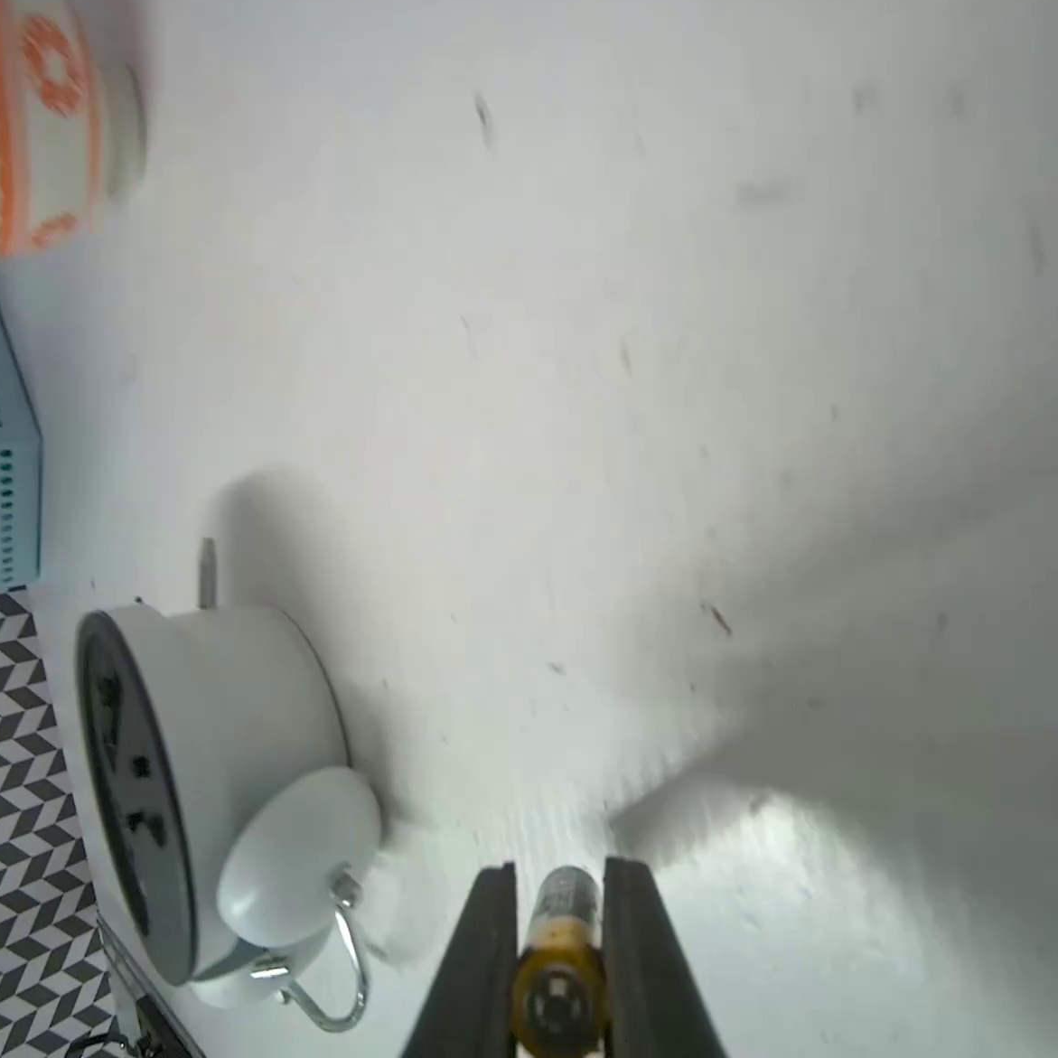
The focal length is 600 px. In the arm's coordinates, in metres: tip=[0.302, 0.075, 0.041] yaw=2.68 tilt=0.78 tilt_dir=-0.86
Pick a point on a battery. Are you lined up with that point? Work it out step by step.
Battery: at (561, 945)
Spot straight below the gripper: (575, 871)
Gap right in the image ~ 0.013 m (measured parallel to the ground, though from here the point appears left of the landing spot)
Gap up in the image ~ 0.010 m (measured parallel to the ground, though from here the point appears below the landing spot)
Image right, in the arm's axes = (cos(yaw), sin(yaw)) = (cos(2.68), sin(2.68)) = (-0.895, 0.445)
Image up, in the arm's axes = (-sin(yaw), cos(yaw)) = (-0.445, -0.895)
Move = gap right * image right + gap up * image up = 0.013 * (-0.895, 0.445) + 0.010 * (-0.445, -0.895) = (-0.016, -0.003) m
Target = tip + move = (0.302, 0.075) + (-0.016, -0.003) = (0.286, 0.072) m
Distance to move = sqrt((-0.016)**2 + (-0.003)**2) = 0.016 m
Lined up (within 0.02 m)? 0.016 < 0.02, so yes
